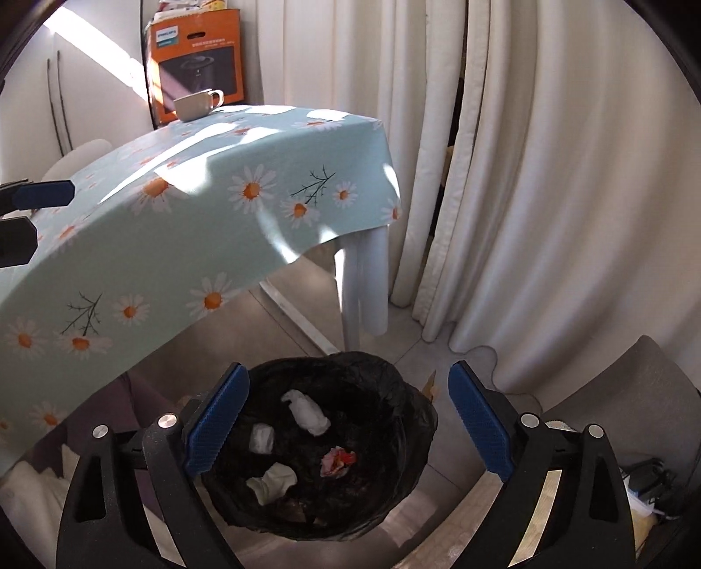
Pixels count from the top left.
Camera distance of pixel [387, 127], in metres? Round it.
0.61 m.
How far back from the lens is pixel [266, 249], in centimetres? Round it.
31 cm.
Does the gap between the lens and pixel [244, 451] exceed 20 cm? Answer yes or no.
Yes.
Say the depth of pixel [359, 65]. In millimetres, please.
579 mm.
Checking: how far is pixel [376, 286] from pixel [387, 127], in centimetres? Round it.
44 cm.
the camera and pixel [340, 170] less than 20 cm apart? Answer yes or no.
No.
